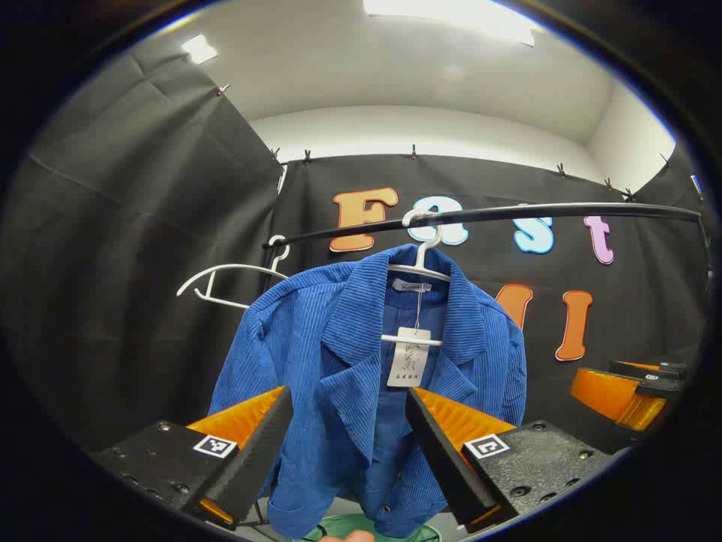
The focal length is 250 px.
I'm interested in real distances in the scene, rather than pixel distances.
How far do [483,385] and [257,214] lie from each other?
1003 millimetres

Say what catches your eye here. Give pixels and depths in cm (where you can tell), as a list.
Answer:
- black rail (489, 214): 24.8 cm
- white hanger (420, 266)
- paper tag (409, 356): 27.8 cm

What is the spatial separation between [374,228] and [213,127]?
0.76 metres

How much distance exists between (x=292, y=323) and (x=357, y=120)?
2009mm

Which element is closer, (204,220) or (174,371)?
(174,371)

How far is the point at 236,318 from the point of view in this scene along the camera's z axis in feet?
2.69

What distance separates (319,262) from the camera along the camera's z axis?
35.52 inches

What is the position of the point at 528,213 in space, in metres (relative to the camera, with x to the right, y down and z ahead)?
(0.197, -0.077, 0.225)

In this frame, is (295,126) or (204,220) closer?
(204,220)

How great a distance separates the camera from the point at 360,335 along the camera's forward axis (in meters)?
0.24

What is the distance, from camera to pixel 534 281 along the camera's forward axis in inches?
27.68

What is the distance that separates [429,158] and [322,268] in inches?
37.25

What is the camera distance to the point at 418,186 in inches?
35.58

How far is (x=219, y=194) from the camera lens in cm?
70.0

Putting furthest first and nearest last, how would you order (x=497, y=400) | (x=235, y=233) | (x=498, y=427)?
(x=235, y=233), (x=497, y=400), (x=498, y=427)

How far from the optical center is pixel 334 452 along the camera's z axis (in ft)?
0.70

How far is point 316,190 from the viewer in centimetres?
100.8

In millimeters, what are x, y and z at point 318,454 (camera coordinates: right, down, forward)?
(-48, 249, 204)
